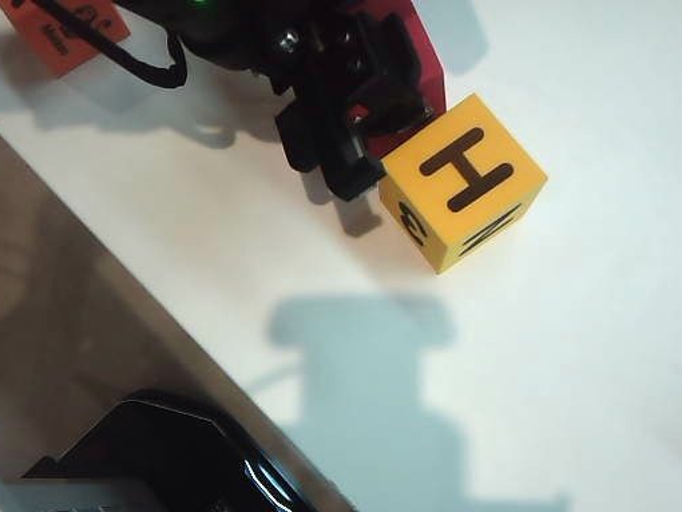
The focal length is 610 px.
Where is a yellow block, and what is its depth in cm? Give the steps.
Position in the image: (462, 179)
Endpoints: (402, 224), (515, 141)
Apparent size = √((515 - 402)² + (224 - 141)²) = 140 px
Real size ≈ 6.1 cm
Depth = focal length · real size / apparent size = 610 · 6.1 / 140 = 26.6 cm
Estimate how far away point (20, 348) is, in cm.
112.9
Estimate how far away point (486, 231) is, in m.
0.27
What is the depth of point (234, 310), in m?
0.32
